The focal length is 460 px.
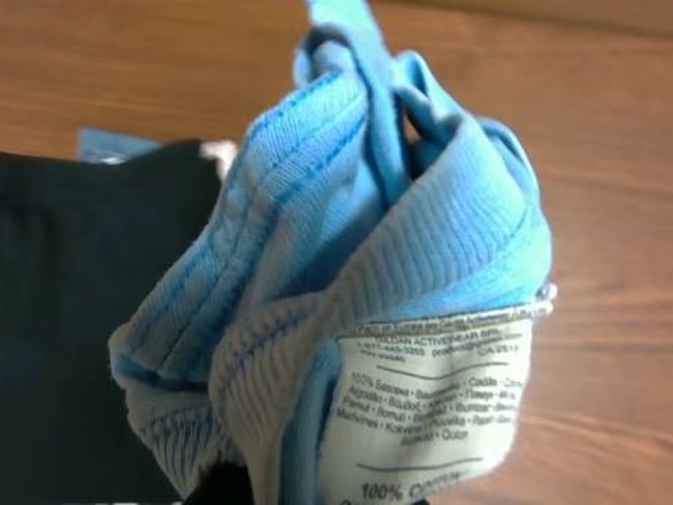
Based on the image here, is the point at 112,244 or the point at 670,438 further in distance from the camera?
the point at 670,438

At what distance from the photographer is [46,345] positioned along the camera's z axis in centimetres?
25.8

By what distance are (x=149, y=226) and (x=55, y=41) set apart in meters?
0.34

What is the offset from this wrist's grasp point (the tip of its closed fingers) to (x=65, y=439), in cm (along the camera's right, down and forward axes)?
(-14.4, 7.0, 14.7)

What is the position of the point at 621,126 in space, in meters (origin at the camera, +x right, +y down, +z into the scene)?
(0.271, -0.120, 0.447)

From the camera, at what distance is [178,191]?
0.29 metres

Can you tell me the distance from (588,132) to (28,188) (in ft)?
1.57

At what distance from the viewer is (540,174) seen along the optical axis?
0.44m

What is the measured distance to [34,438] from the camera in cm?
24.5

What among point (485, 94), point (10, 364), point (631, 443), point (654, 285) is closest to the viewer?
point (10, 364)

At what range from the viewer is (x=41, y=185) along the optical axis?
0.30 m

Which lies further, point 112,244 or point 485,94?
point 485,94

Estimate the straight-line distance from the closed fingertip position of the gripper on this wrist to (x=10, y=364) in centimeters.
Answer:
24.9

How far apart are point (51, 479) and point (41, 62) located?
425 millimetres

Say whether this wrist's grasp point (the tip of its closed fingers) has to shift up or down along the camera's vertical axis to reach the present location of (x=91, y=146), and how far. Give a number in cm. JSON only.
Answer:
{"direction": "up", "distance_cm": 13.4}

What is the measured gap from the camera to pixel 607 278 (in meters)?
0.41

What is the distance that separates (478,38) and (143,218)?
37.9cm

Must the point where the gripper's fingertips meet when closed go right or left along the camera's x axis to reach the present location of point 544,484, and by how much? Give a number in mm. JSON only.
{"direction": "right", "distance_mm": 174}

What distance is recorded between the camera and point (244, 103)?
0.45m

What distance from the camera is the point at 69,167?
300 mm

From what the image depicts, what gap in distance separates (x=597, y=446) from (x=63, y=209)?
1.462 ft

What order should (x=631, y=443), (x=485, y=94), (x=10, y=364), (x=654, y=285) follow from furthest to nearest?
(x=485, y=94), (x=654, y=285), (x=631, y=443), (x=10, y=364)

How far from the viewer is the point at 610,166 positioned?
1.435 feet

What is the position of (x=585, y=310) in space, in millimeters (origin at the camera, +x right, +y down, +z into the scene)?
(216, 51, 406)

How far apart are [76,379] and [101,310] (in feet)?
0.13

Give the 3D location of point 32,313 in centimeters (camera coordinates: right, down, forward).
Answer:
(-18.6, 3.7, 26.7)

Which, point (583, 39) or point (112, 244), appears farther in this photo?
point (583, 39)
